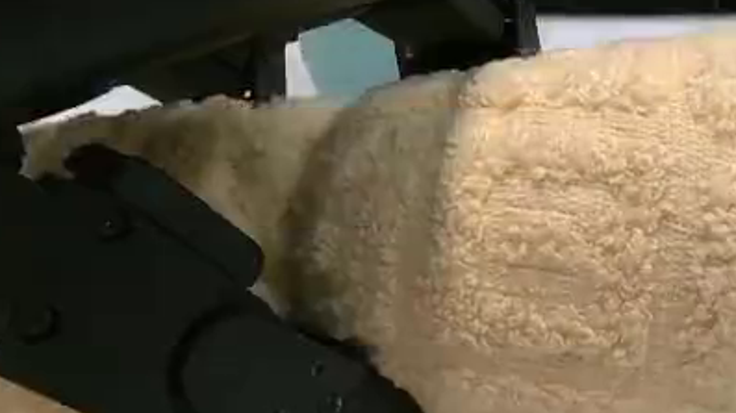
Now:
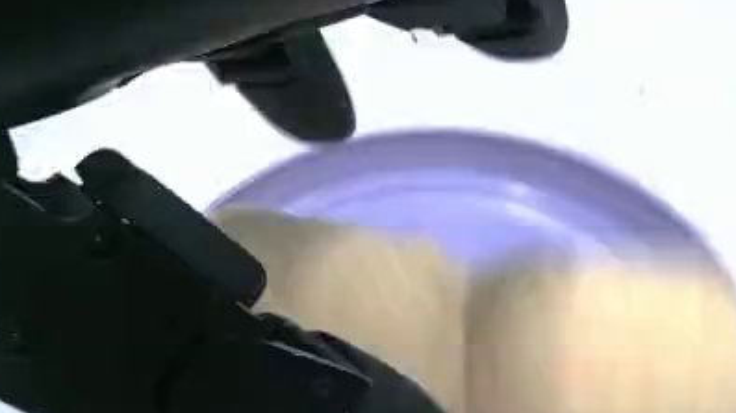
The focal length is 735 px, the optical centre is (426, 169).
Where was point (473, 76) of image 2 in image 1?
out of view
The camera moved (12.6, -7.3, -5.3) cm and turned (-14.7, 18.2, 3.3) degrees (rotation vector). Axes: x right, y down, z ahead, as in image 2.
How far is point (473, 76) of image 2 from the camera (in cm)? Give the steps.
Same point in image 1: out of view, so can't triangulate
Depth ≈ 37.7 cm
